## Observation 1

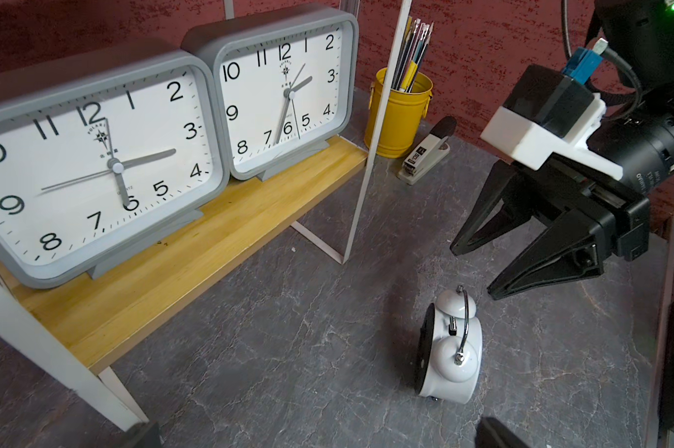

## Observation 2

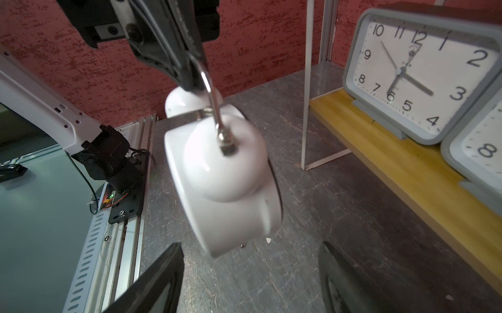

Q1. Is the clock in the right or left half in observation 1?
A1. left

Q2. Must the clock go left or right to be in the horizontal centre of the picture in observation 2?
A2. left

